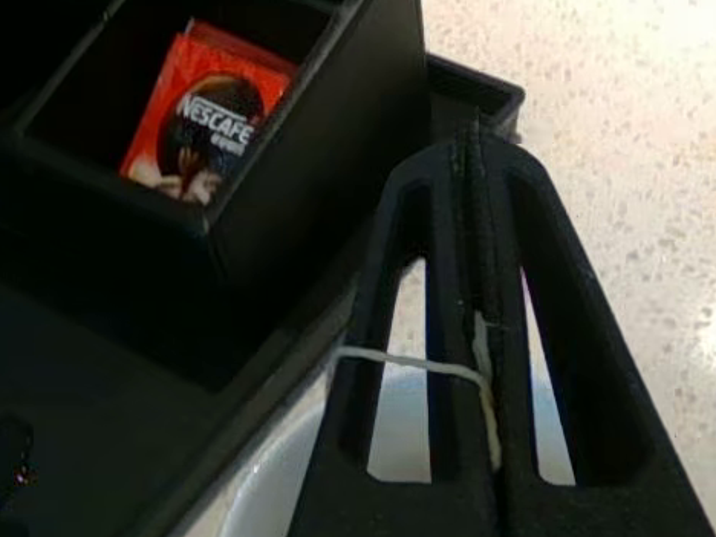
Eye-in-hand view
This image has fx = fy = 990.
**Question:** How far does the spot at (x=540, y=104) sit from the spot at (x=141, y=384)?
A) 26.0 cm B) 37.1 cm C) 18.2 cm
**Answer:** C)

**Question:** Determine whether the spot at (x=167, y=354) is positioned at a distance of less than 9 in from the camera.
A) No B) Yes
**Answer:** A)

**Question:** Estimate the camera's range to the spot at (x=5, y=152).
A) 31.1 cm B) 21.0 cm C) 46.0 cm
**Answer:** A)

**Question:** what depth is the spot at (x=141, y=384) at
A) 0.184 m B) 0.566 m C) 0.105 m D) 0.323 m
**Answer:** D)

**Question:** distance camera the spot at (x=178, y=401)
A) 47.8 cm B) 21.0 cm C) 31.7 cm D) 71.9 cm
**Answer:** C)

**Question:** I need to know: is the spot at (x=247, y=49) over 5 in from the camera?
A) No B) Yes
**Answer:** B)

